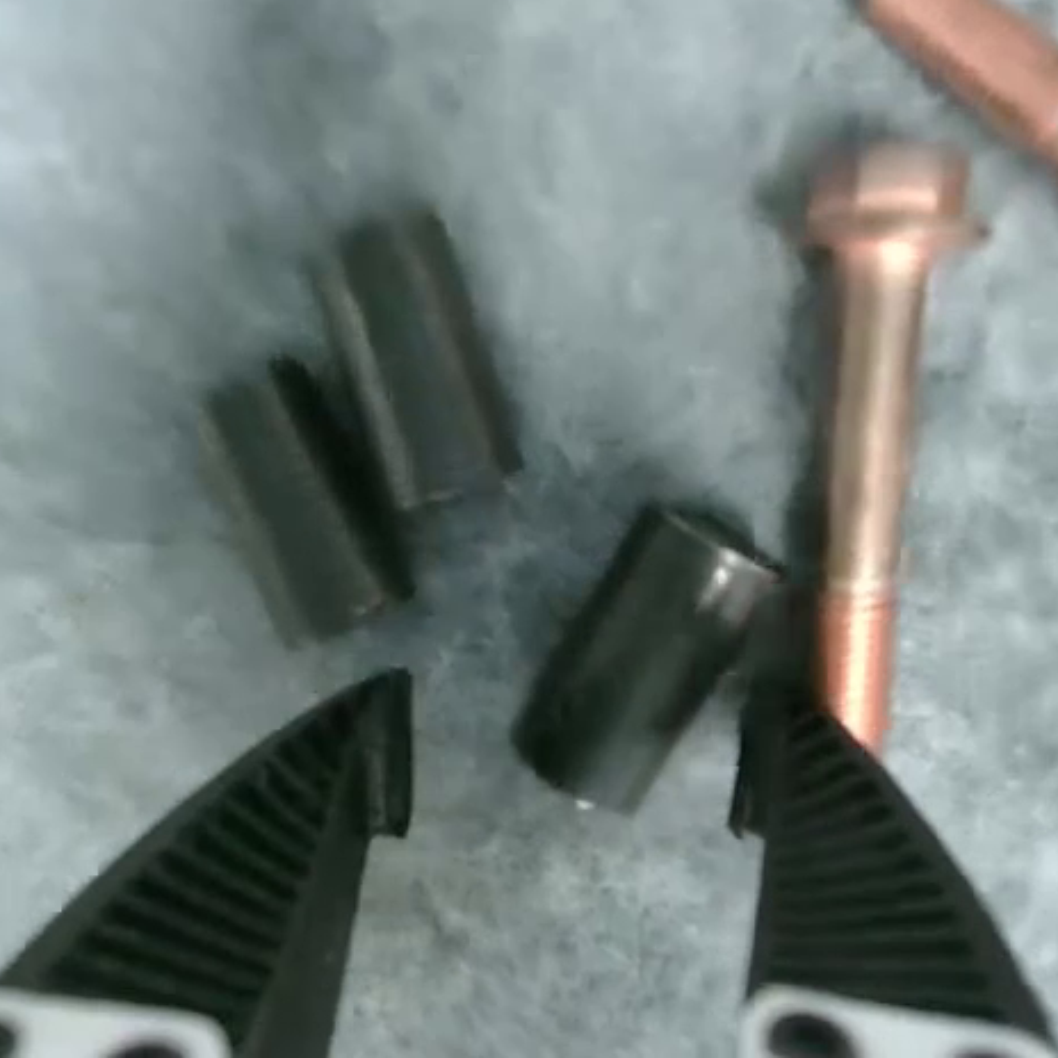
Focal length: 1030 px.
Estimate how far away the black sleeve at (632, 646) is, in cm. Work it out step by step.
Physical size ≈ 1.8 cm
Edges: (578, 610), (709, 698)
Apparent size = √((709 − 578)² + (698 − 610)²) = 158 px
Distance = focal length × physical size / apparent size = 1030 × 1.8 / 158 = 11.7 cm
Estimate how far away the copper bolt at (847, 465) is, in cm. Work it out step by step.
Physical size ≈ 5.5 cm
Edges: (814, 652), (906, 142)
Apparent size = √((906 − 814)² + (652 − 142)²) = 518 px
Distance = focal length × physical size / apparent size = 1030 × 5.5 / 518 = 10.9 cm
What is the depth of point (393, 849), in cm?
13.7
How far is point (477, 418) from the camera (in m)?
0.12
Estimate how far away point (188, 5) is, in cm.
13.9
